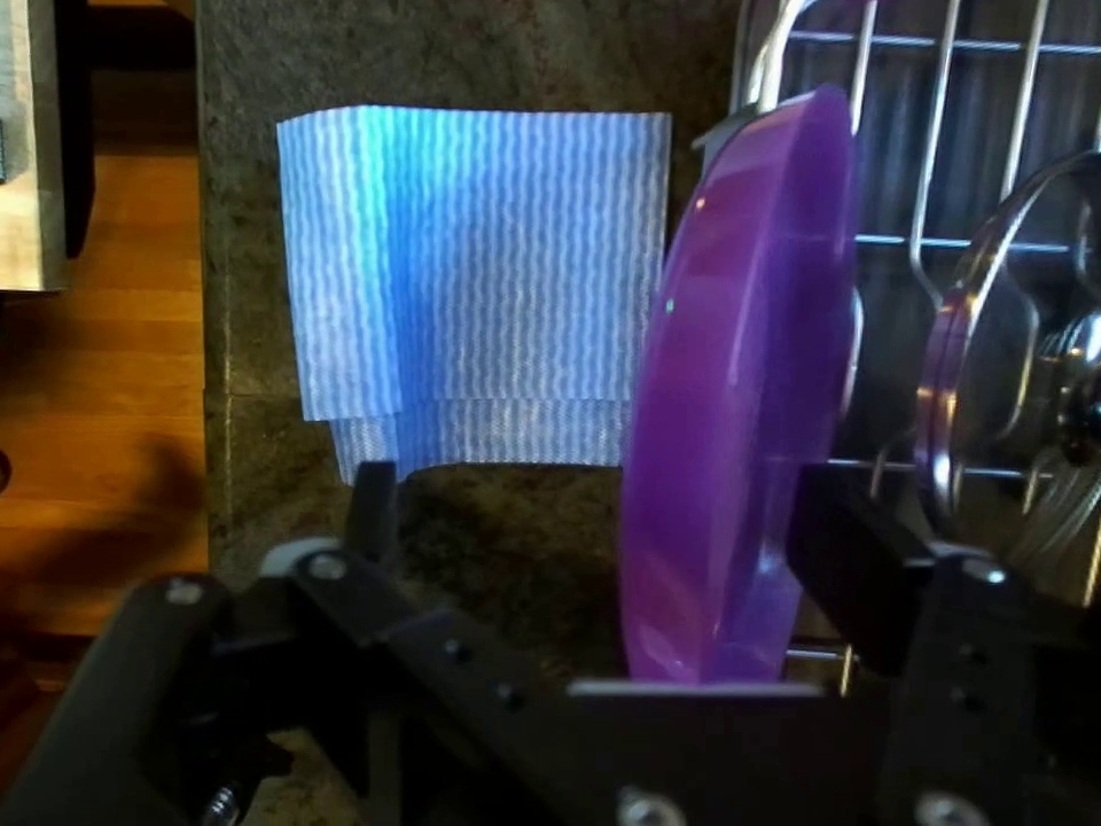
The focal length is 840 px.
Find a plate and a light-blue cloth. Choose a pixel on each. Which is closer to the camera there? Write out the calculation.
Plate: at (716, 403), depth ≈ 16.6 cm
Light-blue cloth: at (498, 277), depth ≈ 38.5 cm
Compare the depths: 16.6 < 38.5
Answer: plate
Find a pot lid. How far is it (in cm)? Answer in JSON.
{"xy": [957, 334], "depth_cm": 25.7}
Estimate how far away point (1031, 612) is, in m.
0.11
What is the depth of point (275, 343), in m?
0.41
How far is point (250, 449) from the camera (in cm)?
42.0
